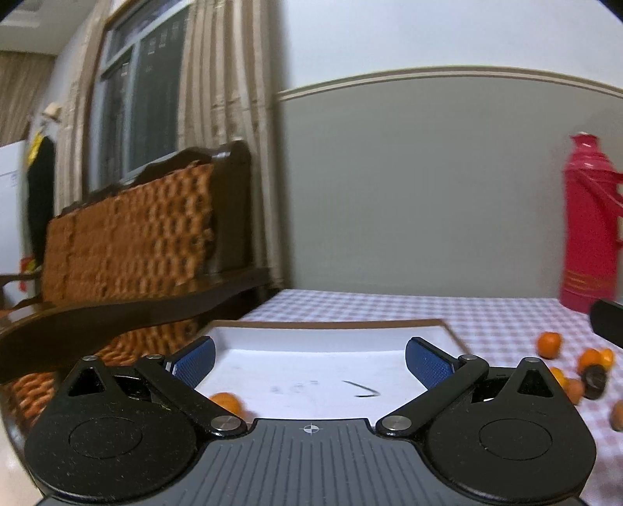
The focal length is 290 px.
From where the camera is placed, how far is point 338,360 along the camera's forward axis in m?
0.367

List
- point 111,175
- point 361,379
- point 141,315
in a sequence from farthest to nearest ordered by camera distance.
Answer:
point 111,175 → point 141,315 → point 361,379

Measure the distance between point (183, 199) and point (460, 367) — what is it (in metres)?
0.730

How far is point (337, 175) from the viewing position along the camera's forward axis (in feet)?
2.296

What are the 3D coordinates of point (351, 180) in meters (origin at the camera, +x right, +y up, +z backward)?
(0.098, 0.218, -0.688)

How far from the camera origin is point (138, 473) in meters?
0.038

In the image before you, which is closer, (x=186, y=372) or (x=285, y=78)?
(x=186, y=372)

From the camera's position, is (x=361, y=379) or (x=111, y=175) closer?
(x=361, y=379)

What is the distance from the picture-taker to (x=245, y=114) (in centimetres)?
70.1

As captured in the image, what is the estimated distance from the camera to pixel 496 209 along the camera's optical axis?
55.5 centimetres

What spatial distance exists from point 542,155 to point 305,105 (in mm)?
621

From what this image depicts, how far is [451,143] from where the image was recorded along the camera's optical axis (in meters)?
0.571

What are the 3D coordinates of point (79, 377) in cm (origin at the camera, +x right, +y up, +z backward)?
(-7.4, -3.5, -6.6)

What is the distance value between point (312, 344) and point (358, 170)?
1.514 feet

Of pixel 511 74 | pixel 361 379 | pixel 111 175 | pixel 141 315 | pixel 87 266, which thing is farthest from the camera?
pixel 111 175

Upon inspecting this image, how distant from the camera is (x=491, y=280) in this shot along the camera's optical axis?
58.6 centimetres

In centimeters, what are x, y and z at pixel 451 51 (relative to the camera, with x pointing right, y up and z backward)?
(36.0, 55.6, -52.3)

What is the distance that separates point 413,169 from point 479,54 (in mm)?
389

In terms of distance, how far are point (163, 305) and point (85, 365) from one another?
38.7 centimetres

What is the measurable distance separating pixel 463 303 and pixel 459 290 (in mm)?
86

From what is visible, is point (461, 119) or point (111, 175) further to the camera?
point (111, 175)

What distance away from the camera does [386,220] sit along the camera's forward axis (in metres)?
0.669

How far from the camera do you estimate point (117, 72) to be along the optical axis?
126.5 cm
